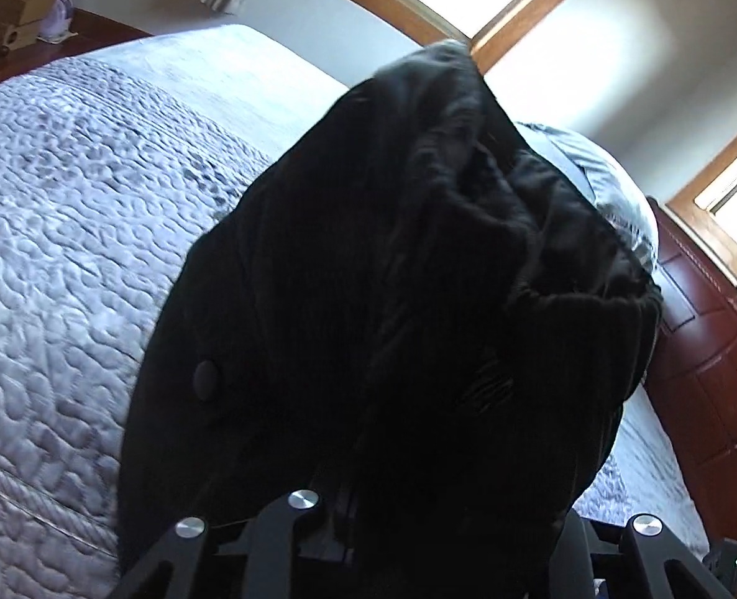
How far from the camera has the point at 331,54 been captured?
1.552 meters

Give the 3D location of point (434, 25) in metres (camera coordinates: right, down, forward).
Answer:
(0.271, -1.370, 1.531)

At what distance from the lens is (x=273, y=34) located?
145.7 cm

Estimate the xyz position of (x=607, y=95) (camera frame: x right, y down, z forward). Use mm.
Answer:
(1341, -1250, 1697)

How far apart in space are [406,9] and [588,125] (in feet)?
4.055

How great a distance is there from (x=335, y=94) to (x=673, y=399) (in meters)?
1.558

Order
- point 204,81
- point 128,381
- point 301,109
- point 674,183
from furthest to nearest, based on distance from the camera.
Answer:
point 674,183
point 301,109
point 204,81
point 128,381

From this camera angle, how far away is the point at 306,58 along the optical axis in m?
1.549

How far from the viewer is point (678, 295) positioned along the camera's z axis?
119.4 cm

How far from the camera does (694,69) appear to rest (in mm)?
1470

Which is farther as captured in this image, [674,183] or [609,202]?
[674,183]

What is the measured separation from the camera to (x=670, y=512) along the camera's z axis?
0.599 metres

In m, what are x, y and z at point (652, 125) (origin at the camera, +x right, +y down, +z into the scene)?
(1.726, -1.163, 1.745)

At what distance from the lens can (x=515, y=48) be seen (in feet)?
5.128

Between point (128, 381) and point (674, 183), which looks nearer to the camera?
point (128, 381)

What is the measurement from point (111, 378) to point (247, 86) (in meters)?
0.765

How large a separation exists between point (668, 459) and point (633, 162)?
1.782 meters

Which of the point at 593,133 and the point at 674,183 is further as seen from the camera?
the point at 593,133

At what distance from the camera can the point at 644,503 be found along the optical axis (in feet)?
1.824

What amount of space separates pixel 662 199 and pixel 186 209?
2102 millimetres

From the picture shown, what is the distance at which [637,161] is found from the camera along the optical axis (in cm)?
175.8

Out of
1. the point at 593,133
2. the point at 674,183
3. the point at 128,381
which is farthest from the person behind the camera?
the point at 593,133

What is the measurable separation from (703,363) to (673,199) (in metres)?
0.938
